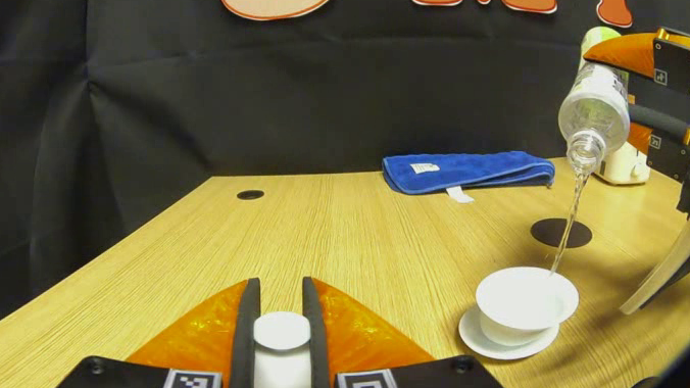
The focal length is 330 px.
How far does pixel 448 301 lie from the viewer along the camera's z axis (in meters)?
0.323

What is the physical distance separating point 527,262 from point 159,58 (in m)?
0.811

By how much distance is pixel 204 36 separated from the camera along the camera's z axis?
0.587 m

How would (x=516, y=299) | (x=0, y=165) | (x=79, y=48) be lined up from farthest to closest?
1. (x=79, y=48)
2. (x=0, y=165)
3. (x=516, y=299)

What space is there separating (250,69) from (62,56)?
0.422m

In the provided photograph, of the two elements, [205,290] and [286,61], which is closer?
[205,290]

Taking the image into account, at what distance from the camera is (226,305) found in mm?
123

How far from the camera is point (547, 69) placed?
581 millimetres

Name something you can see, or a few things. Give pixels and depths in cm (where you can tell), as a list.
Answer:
- folded blue towel (467, 170): 65.9 cm
- pale wood-grain bench (339, 233): 50.0 cm
- dark round coaster (553, 232)
- bottle (593, 103)
- white lid (282, 358): 10.0 cm
- open teacup (528, 301): 22.1 cm

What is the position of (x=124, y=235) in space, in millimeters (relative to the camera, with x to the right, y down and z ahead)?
(-574, 149, 721)

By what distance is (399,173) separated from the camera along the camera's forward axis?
0.706 metres

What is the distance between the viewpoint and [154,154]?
678 millimetres

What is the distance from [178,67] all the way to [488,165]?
729 mm

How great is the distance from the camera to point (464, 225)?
0.501 m

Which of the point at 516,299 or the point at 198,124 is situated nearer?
the point at 516,299

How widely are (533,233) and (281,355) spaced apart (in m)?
0.457

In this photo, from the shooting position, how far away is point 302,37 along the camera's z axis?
0.599 m

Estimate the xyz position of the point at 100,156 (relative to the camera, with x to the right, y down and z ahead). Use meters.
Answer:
(-0.566, -0.080, 0.603)
